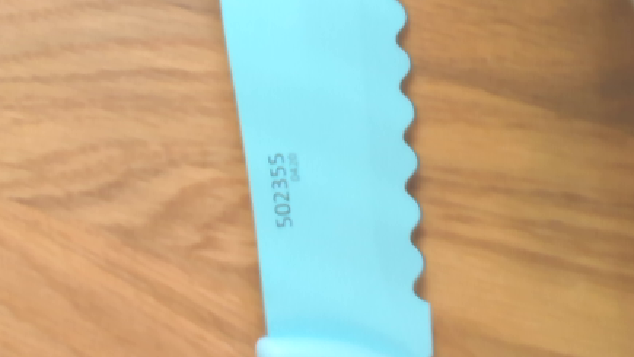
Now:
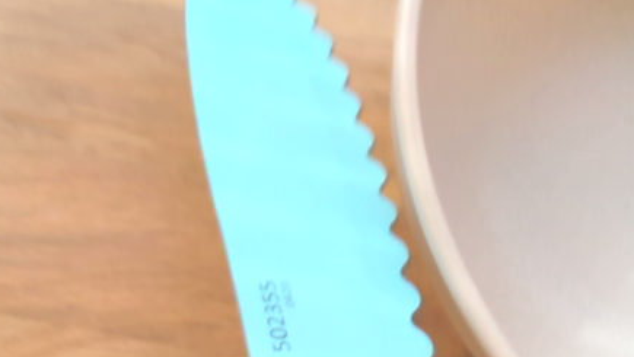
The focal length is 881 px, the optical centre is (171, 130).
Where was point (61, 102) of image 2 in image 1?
out of view
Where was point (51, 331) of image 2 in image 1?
out of view
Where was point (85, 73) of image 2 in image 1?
out of view
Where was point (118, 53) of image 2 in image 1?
out of view
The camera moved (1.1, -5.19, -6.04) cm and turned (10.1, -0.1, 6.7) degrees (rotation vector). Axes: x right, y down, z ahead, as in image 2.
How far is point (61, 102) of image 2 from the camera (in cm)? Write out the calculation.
Same point in image 1: out of view, so can't triangulate
Depth by eye ≈ 26.5 cm
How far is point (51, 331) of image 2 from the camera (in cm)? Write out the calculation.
Same point in image 1: out of view, so can't triangulate
Depth by eye ≈ 25.0 cm
